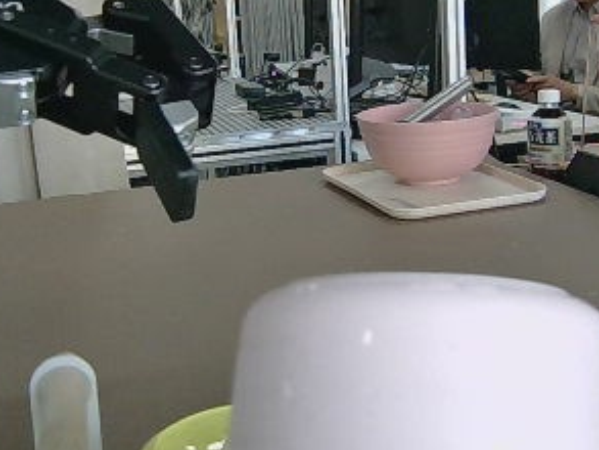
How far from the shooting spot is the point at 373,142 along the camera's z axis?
4.222 ft

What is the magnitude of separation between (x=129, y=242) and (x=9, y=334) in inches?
11.24

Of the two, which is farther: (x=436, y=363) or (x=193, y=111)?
(x=193, y=111)

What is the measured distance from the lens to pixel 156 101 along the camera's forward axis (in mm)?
318

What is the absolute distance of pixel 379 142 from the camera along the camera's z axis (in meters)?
1.27

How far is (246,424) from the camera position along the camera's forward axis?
0.14 meters

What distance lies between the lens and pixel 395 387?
4.78 inches

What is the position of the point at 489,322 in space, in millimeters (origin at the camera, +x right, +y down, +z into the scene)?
(25, 13, 125)

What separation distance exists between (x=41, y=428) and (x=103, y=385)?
0.46 metres

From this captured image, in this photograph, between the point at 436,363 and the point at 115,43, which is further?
the point at 115,43

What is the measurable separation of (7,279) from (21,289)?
1.74 inches

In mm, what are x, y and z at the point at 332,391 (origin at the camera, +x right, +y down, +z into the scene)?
(4, 21, 125)

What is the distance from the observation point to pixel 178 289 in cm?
94.1

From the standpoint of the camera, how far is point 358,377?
12.4cm

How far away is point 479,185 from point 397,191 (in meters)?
0.11

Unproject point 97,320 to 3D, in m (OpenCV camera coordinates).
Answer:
(-0.182, 0.085, 0.872)

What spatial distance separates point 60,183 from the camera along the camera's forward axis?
1.92 metres

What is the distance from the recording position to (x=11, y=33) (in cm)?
31.6

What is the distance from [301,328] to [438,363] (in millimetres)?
20

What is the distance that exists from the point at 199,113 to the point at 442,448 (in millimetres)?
239
